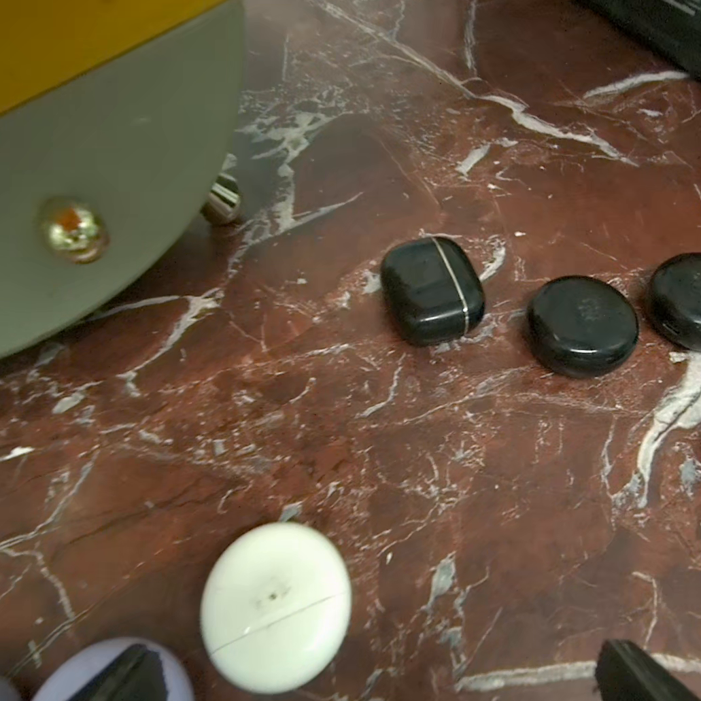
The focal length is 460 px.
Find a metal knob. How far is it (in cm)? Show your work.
Location: (73, 229)
Edges: (61, 255), (85, 205)
Apparent size = sqrt((85 - 61)**2 + (255 - 205)**2) = 55 px
Real size ~ 2.0 cm
Depth = focal length * real size / apparent size = 460 * 2.0 / 55 = 16.7 cm
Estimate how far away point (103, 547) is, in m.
0.177
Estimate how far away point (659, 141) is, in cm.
29.7
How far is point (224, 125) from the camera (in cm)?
21.0
